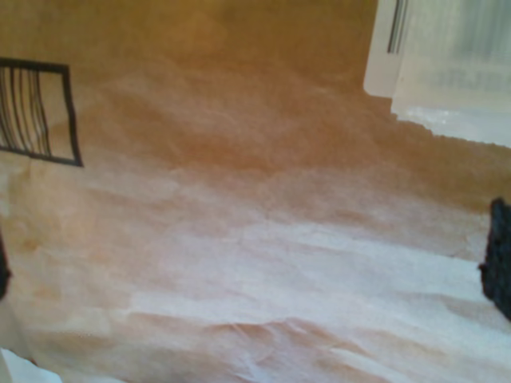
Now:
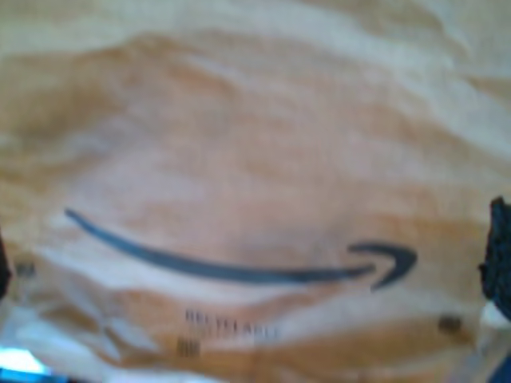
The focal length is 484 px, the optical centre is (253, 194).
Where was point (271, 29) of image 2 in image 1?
[465, 355]
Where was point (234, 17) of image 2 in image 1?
[414, 334]
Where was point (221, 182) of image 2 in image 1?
out of view
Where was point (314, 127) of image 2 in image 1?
out of view
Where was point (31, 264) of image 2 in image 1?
out of view
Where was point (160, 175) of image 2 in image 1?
out of view
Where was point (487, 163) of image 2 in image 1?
out of view
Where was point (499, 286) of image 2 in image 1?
on the gripper
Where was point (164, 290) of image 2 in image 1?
out of view
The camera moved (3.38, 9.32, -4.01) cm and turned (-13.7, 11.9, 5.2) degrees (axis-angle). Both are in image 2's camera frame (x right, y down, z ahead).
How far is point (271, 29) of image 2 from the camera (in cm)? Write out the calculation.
In image 1: (465, 355)
Lens distortion: small
With the camera's turn undone = (465, 355) rotated by (13.7, -11.9, -5.2) degrees = (354, 214)
Shift in y = 214 - 29 = 185 px
Pixels from centre = 214 - 194 = 20 px
Depth = (focal length · move down - pixels from centre · move ahead) / shift = (484 · 9.32 - 20 · (-4.01)) / 185 = (4510.88 - (-80.2)) / 185 = 4591.08 / 185 = 24.8 cm
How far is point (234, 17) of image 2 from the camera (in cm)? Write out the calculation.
In image 1: (414, 334)
Lens distortion: small
With the camera's turn undone = (414, 334) rotated by (13.7, -11.9, -5.2) degrees = (310, 201)
Shift in y = 201 - 17 = 184 px
Pixels from centre = 201 - 194 = 7 px
Depth = (focal length · move down - pixels from centre · move ahead) / shift = (484 · 9.32 - 7 · (-4.01)) / 184 = (4510.88 - (-28.07)) / 184 = 4538.95 / 184 = 24.7 cm
